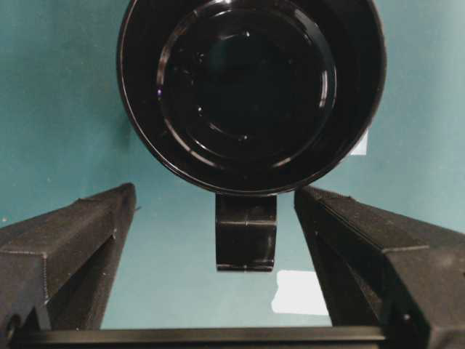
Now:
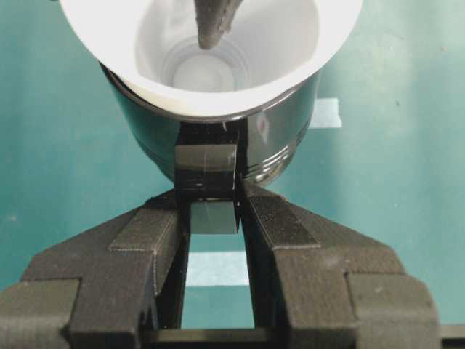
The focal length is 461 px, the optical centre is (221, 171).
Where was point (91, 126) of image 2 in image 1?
out of view
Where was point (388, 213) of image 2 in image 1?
out of view
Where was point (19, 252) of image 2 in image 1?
out of view
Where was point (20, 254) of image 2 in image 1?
out of view
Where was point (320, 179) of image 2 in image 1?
out of view
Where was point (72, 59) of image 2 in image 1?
out of view
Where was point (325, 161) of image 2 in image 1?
out of view
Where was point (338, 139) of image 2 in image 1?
out of view
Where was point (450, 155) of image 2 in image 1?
out of view
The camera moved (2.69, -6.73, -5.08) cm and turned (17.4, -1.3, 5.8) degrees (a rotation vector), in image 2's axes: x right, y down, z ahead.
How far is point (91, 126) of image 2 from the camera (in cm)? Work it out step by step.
Same point in image 1: out of view, so can't triangulate
Estimated depth ≈ 27.2 cm
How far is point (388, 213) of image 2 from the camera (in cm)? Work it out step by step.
Same point in image 1: out of view, so can't triangulate
Estimated depth ≈ 25.1 cm
